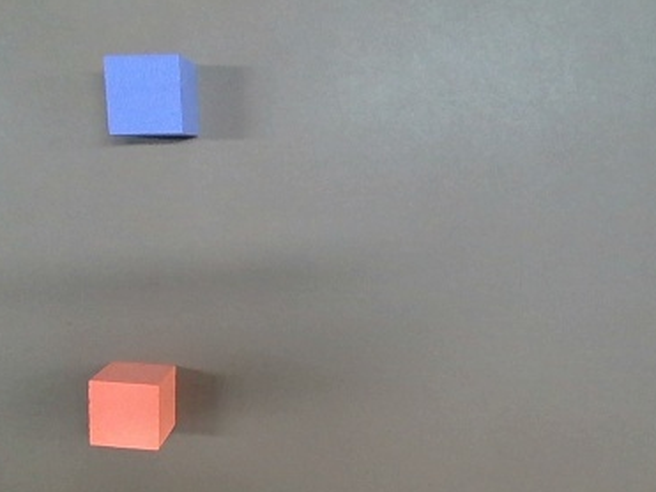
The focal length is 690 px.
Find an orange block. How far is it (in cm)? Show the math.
Position in the image: (131, 406)
Opposite edges: (88, 404), (173, 407)
Span in pixels = √((173 - 88)² + (407 - 404)²) = 85 px
Actual span ≈ 7.3 cm
Distance = focal length · actual span / span in pixels = 690 · 7.3 / 85 = 59.3 cm
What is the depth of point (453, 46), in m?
0.57
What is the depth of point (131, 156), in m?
0.61
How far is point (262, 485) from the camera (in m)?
0.67
